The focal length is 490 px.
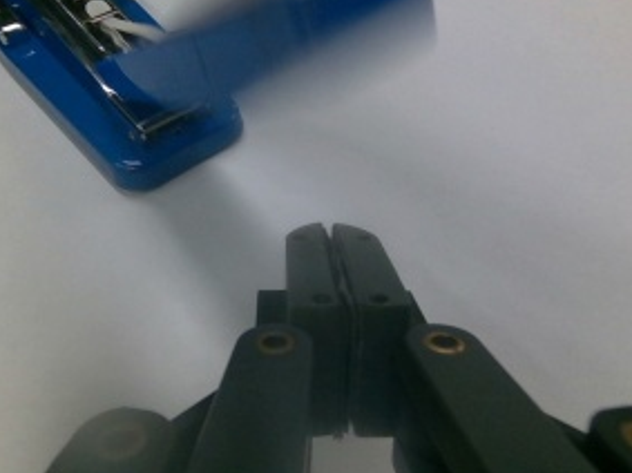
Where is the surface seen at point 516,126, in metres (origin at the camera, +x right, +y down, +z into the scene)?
(0.075, -0.041, 0.185)

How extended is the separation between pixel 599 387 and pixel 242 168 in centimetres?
12.2

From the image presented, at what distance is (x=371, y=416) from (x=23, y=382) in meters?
0.094

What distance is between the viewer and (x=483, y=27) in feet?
0.715

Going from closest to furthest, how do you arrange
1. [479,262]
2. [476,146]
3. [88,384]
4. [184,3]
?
[88,384] → [479,262] → [476,146] → [184,3]

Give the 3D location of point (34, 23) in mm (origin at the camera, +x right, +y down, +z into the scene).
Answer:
(-105, -80, 173)

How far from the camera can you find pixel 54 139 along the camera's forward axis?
0.165 metres

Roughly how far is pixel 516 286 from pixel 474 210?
0.028 m

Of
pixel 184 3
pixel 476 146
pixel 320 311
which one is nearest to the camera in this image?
pixel 320 311

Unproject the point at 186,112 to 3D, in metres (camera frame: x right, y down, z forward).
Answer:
(-0.042, -0.040, 0.156)

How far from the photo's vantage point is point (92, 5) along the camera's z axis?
171mm

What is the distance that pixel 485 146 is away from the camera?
17.8cm

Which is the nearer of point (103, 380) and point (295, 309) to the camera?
point (295, 309)

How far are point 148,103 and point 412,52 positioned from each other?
113 mm

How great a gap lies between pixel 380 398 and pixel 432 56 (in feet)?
0.543

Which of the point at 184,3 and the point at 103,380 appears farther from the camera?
the point at 184,3

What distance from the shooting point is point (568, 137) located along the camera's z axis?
18.4cm

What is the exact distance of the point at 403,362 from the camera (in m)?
0.071

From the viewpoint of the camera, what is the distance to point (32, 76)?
0.546 feet

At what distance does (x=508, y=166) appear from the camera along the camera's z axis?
0.570 feet

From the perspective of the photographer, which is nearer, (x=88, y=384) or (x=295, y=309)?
(x=295, y=309)

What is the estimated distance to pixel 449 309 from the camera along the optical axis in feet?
0.465

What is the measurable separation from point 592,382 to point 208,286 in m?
0.107
